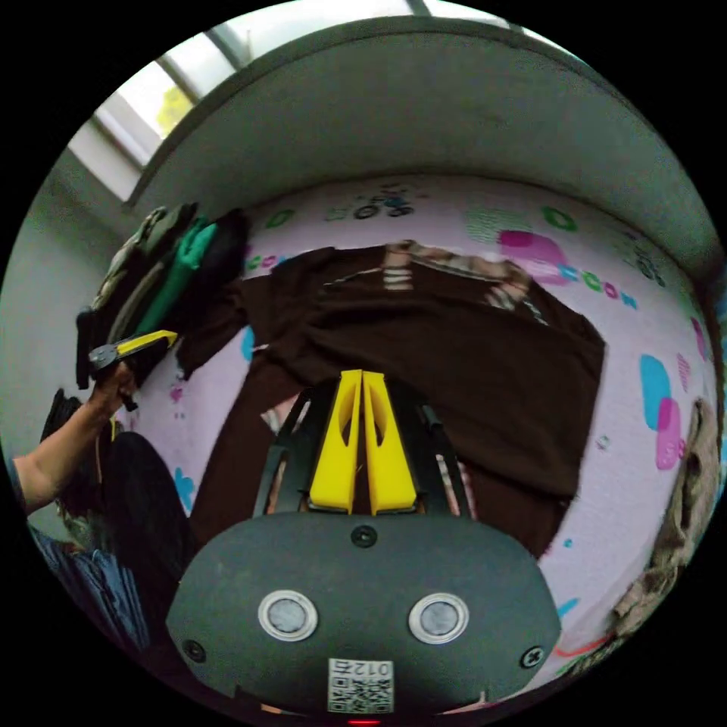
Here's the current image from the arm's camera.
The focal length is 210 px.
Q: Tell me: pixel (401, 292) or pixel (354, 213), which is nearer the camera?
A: pixel (401, 292)
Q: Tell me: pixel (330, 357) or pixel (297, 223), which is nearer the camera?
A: pixel (330, 357)
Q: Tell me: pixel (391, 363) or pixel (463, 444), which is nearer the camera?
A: pixel (463, 444)
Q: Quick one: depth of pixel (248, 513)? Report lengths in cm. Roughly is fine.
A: 25
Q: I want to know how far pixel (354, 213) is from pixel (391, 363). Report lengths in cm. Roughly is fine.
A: 37
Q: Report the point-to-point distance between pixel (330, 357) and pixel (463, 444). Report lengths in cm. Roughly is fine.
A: 20
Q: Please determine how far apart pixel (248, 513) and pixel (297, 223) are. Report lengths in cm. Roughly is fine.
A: 63
